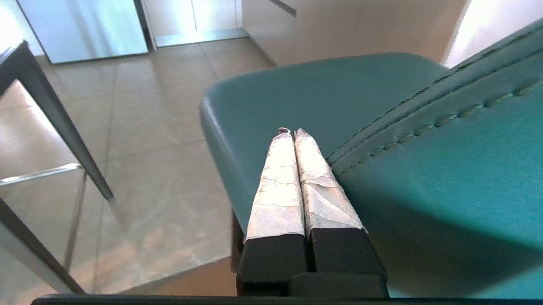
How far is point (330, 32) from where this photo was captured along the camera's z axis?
104.5cm

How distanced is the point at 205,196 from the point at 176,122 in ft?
1.735

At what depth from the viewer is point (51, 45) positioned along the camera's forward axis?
5.646ft

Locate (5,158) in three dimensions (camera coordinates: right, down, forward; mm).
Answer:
(-1150, 13, 1162)

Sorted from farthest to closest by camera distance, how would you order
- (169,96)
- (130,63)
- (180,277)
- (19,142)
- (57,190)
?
(130,63)
(169,96)
(19,142)
(57,190)
(180,277)

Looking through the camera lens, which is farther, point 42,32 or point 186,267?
point 42,32

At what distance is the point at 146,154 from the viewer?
1.198 meters

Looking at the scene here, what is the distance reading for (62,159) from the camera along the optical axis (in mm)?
1163

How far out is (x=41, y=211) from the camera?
3.166ft

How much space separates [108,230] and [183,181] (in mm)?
302

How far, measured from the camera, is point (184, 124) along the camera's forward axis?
136.7 centimetres

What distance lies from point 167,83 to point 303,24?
0.919 meters

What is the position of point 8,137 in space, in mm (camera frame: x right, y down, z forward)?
(-1241, -84, 1268)

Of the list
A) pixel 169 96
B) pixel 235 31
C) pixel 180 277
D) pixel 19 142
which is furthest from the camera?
pixel 235 31

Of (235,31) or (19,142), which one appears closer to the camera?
(19,142)

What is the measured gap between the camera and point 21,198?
1005 millimetres

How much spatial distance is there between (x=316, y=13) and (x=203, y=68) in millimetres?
983

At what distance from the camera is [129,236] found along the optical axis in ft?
2.943

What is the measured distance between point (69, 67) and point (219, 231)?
168.2 centimetres

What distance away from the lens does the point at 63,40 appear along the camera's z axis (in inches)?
68.19

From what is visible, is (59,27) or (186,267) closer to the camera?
(186,267)

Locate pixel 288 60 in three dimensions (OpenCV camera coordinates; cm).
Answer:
(8.8, -51.9, 148.7)

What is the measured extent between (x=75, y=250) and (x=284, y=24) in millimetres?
1327
